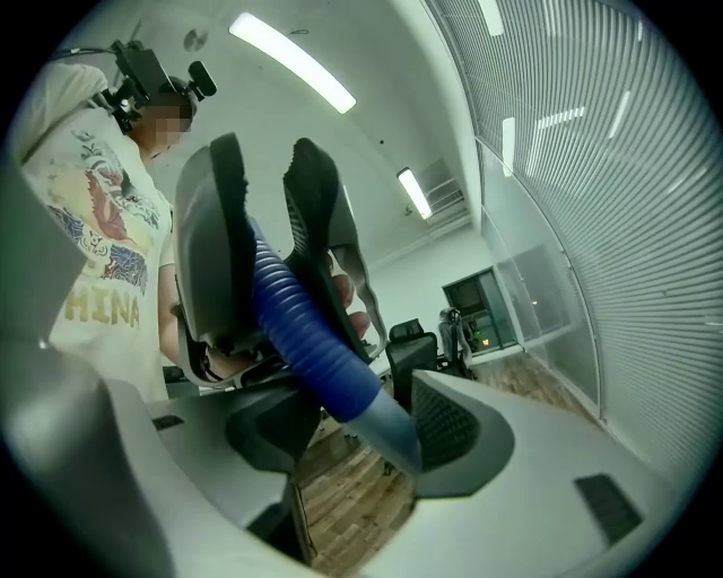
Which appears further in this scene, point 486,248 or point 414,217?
point 414,217

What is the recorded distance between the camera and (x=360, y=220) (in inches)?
142.40

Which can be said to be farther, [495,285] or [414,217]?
[414,217]

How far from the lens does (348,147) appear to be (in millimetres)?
2109

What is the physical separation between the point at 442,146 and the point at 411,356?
3047 mm

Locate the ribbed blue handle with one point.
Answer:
(304, 329)

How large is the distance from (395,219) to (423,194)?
5.037ft

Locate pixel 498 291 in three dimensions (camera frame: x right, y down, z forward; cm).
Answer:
(290.7, 2.7, 315.4)

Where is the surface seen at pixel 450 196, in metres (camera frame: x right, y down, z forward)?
(1.686, -1.851, 2.922)

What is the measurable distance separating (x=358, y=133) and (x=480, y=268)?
3.367 metres

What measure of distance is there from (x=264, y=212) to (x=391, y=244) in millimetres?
2954

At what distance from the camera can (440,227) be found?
3.445 meters

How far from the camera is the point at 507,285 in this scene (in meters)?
2.513

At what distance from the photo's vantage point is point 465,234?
3.375 m

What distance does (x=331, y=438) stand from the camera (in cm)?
182.7

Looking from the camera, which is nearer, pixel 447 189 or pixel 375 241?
pixel 447 189

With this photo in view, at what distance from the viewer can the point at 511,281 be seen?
2262mm

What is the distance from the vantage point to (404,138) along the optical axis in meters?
2.145
